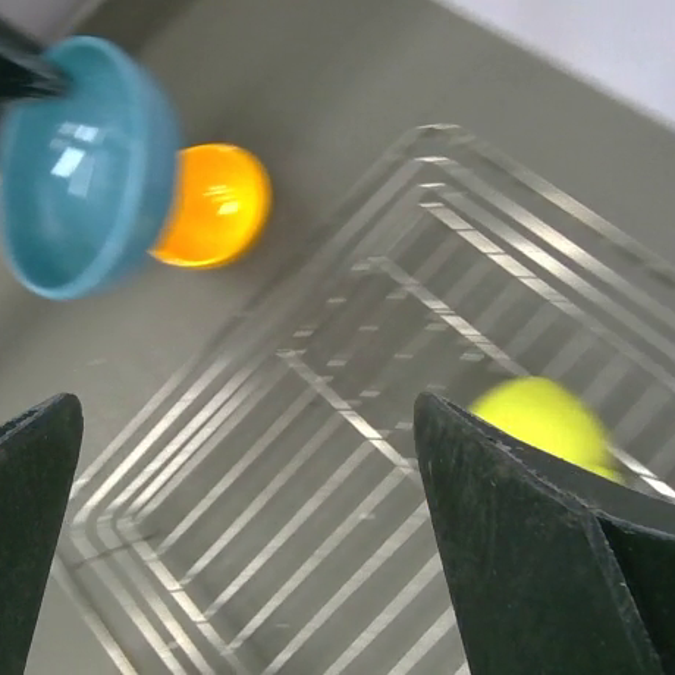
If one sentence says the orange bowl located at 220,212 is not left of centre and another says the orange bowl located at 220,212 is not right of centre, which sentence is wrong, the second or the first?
the first
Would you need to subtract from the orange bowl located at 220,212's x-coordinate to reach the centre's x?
no
